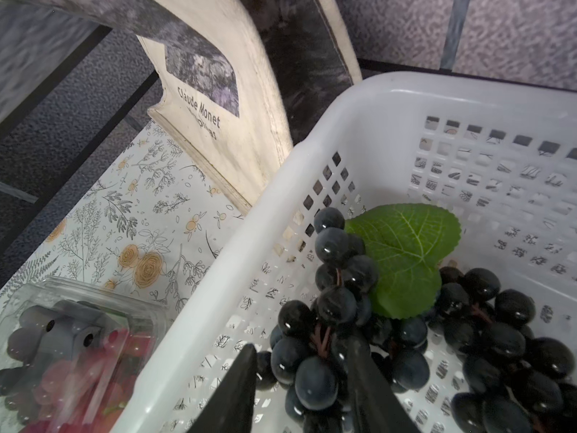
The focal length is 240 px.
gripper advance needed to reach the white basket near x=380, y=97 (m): 0.091
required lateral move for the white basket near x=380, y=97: right
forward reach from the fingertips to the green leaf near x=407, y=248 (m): 0.054
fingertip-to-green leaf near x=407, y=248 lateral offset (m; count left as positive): -0.061
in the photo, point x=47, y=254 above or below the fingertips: above
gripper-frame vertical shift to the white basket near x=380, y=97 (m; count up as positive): 0.083
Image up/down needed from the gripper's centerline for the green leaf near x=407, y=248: up
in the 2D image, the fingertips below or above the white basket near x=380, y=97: below
